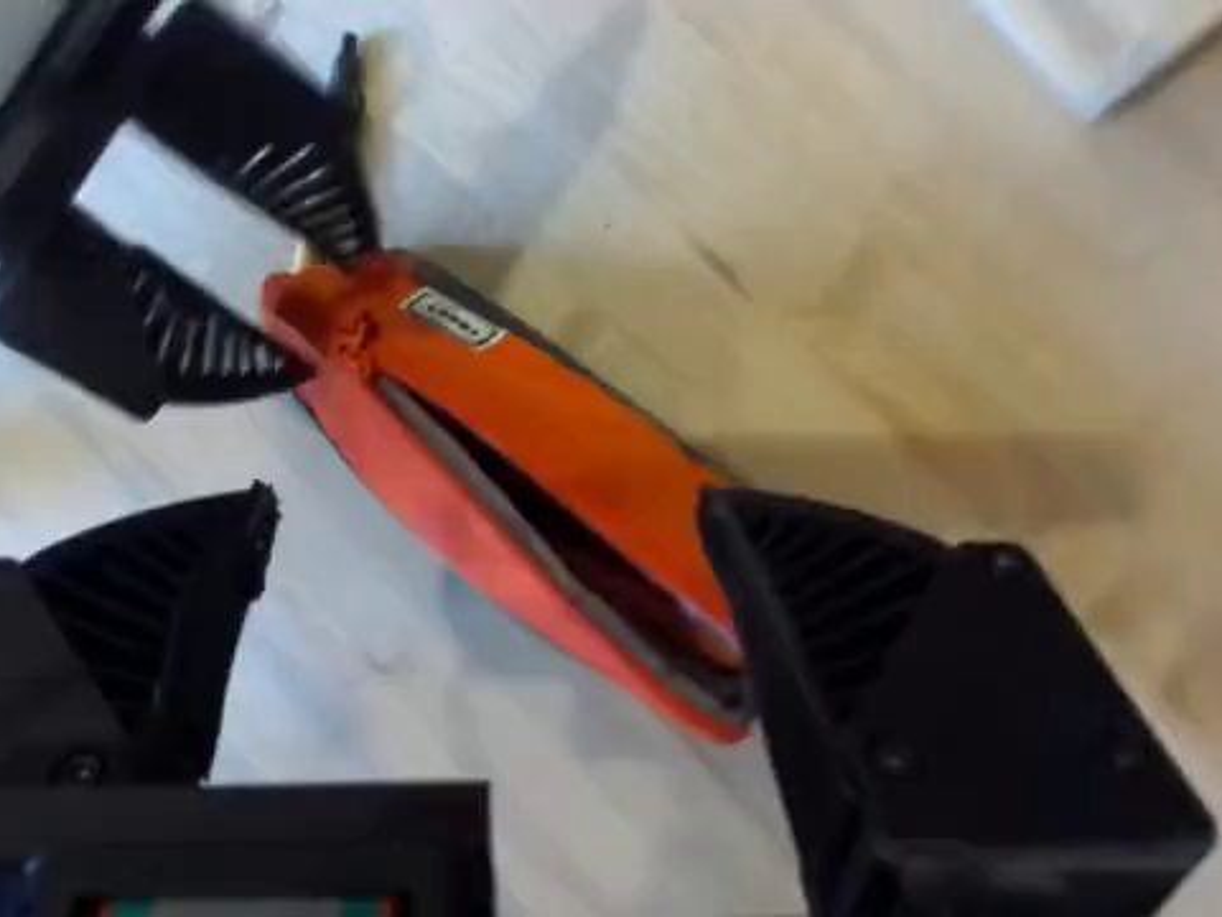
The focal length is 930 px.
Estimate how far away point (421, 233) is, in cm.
39.1
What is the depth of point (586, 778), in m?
0.38
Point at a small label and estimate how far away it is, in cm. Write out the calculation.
Position in the image: (426, 304)
Edge pixels: (412, 296), (494, 341)
Size in pixels = √((494 − 412)² + (341 − 296)²) = 94 px
Actual size ≈ 3.5 cm
Distance from the camera = focal length × actual size ÷ size in pixels = 930 × 3.5 ÷ 94 = 34.6 cm
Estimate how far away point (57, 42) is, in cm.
21.1
